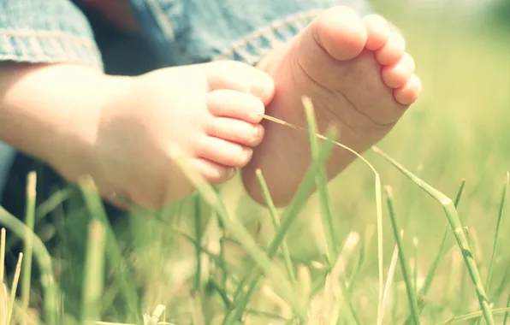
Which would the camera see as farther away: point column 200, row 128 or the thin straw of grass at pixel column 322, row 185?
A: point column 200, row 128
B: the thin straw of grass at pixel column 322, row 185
A

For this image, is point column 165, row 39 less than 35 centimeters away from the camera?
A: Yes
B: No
B

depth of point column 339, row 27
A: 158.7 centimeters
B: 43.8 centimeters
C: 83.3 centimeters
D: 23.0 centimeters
B

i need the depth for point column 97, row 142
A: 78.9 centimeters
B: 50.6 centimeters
B

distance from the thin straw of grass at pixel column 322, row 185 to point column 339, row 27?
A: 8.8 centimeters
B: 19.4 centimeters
A

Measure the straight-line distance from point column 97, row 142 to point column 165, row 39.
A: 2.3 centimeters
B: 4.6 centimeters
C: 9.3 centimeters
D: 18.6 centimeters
C

